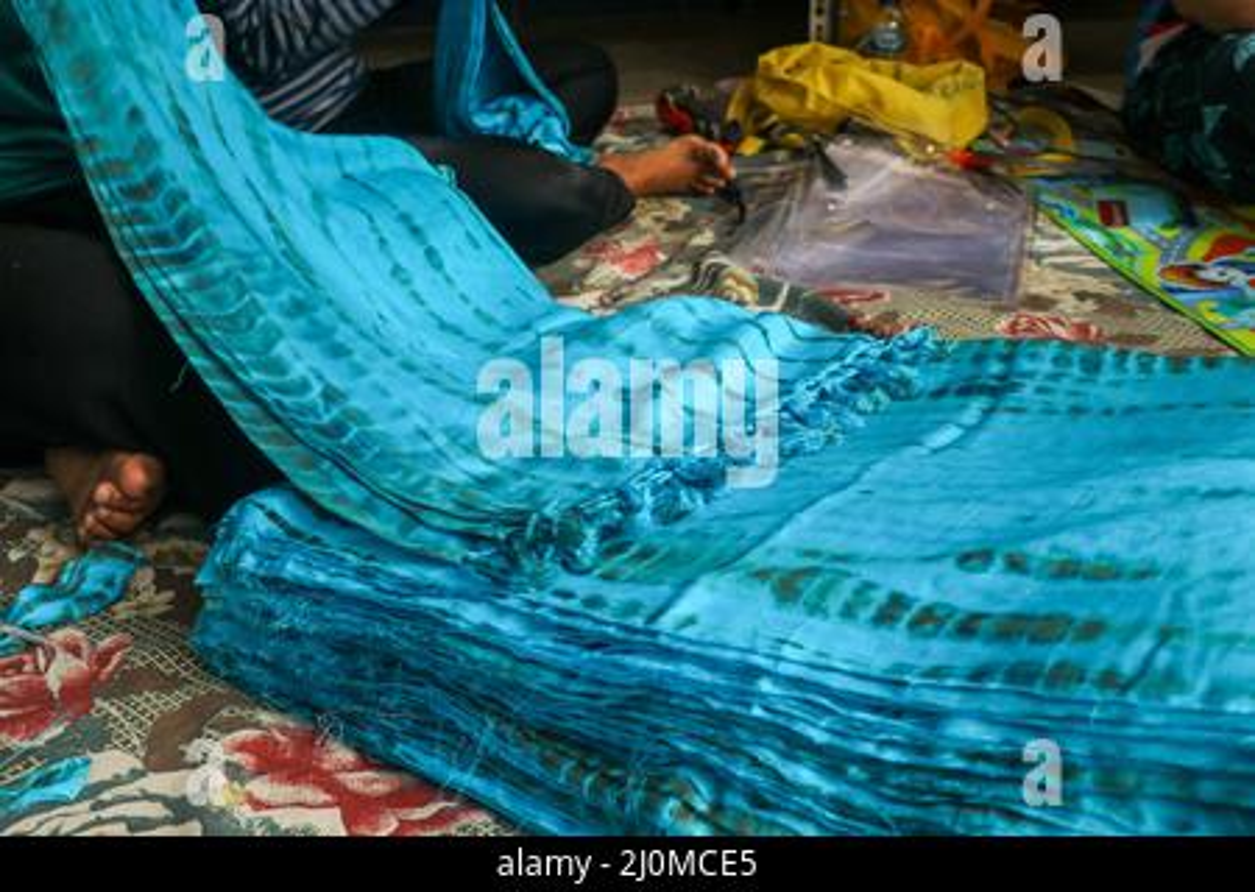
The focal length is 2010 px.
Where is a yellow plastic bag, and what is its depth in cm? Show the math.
Location: (860, 98)
Opposite edges: (737, 96), (988, 104)
Size in the image = √((988 − 737)² + (104 − 96)²) = 251 px
Real size ≈ 38.0 cm
Depth = focal length × real size / size in the image = 2010 × 38.0 / 251 = 304.3 cm
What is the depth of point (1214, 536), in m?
1.741
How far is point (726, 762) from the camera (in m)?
1.715
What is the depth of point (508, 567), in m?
1.842
